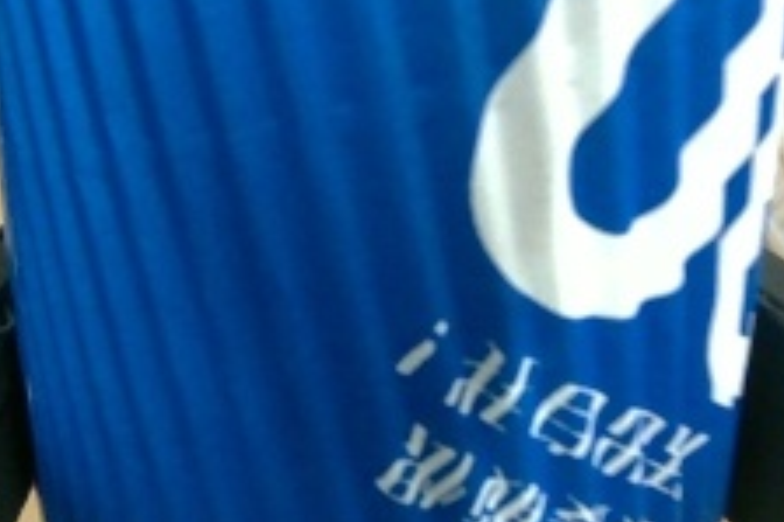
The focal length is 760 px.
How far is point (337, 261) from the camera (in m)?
0.048
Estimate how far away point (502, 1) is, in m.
0.043
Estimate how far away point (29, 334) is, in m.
0.064
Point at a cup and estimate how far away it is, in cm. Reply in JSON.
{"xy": [337, 225], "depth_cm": 4.8}
